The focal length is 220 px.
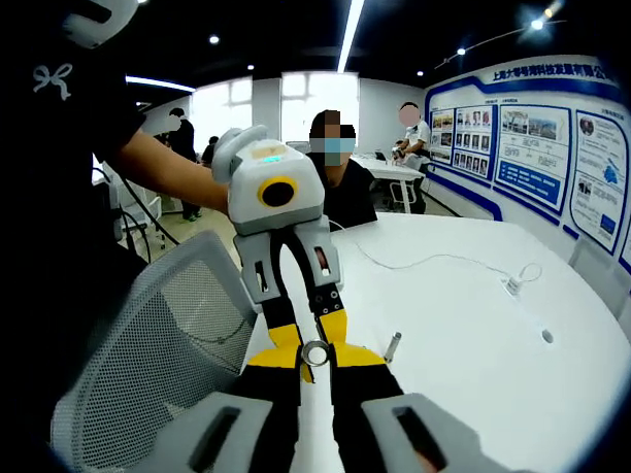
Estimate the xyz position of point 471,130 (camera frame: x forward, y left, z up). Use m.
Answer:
(2.375, -2.356, 1.631)

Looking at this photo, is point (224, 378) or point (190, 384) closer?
point (190, 384)

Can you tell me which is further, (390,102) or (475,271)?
(390,102)

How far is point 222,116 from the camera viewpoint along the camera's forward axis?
4128 millimetres

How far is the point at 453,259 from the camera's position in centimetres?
51.8

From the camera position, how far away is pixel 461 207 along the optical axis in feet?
9.72

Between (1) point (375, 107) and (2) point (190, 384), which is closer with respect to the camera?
(2) point (190, 384)

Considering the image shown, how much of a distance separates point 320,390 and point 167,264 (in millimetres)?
263

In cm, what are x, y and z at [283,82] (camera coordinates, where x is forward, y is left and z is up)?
(383.9, 70.9, 334.5)

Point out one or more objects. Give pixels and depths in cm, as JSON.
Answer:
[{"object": "pin", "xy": [393, 345], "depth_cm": 24.9}]

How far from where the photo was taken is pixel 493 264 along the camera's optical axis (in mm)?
481

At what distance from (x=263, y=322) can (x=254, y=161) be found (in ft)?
0.93

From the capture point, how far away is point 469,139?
97.65 inches

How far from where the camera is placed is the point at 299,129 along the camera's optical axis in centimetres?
424.1

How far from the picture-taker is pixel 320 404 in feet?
0.69

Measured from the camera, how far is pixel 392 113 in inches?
154.87

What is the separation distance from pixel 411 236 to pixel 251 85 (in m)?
4.97

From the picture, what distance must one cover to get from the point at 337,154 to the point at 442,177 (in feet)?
11.62
